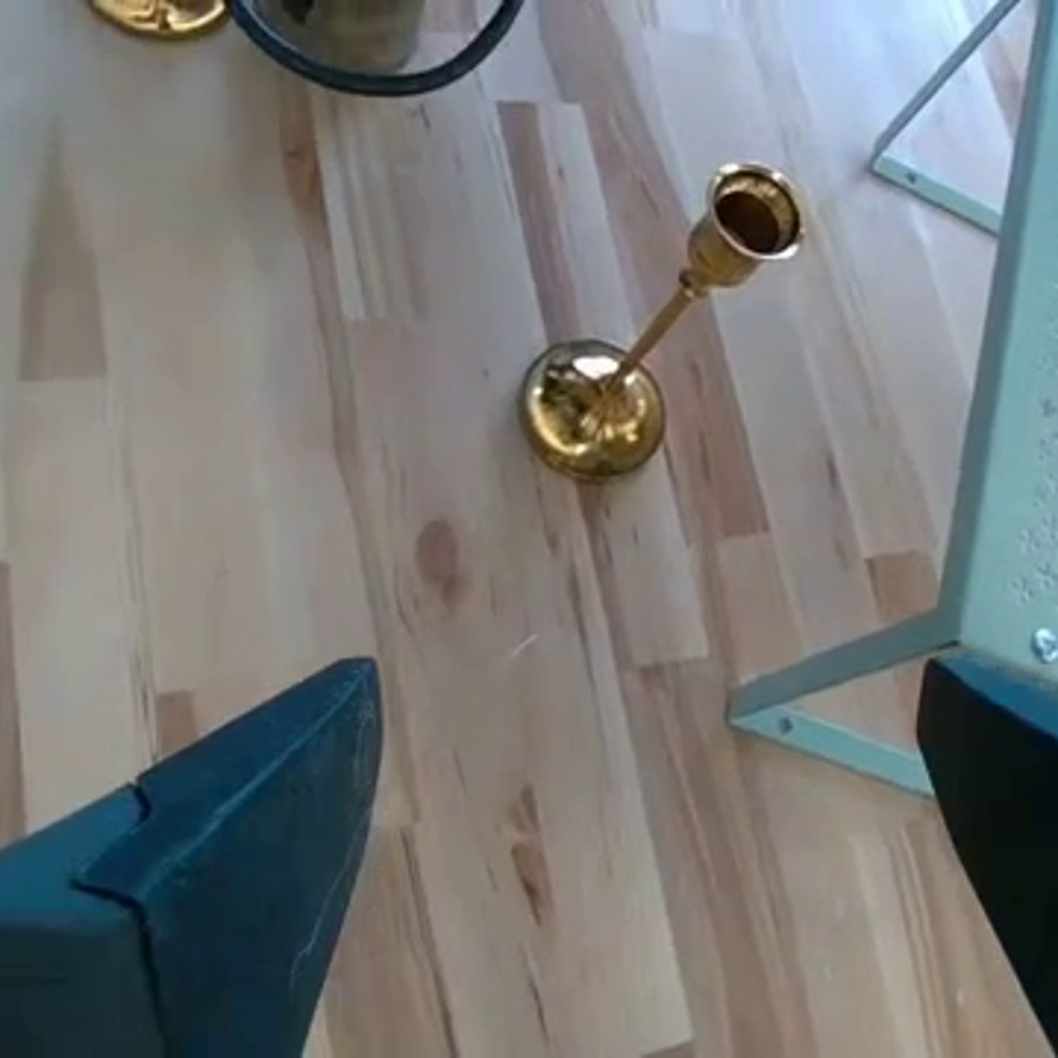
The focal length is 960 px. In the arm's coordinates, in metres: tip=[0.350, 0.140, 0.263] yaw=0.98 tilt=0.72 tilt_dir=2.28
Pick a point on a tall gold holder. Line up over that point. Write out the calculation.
Tall gold holder: pixel (592, 392)
Spot straight below the gripper: (438, 801)
Gap right in the image ≈ 0.055 m
Gap up in the image ≈ 0.171 m
Image right, in the arm's axes = (cos(yaw), sin(yaw)) = (cos(0.98), sin(0.98)) = (0.557, 0.830)
Image up, in the arm's axes = (-sin(yaw), cos(yaw)) = (-0.830, 0.557)
Move = gap right * image right + gap up * image up = 0.055 * (0.557, 0.830) + 0.171 * (-0.830, 0.557) = (-0.111, 0.141) m
Goal = tip + move = (0.350, 0.140) + (-0.111, 0.141) = (0.239, 0.281) m
Distance to move = sqrt((-0.111)^2 + 0.141^2) = 0.179 m
Lined up to begin with (within 0.02 m)? 0.179 >= 0.02, so no
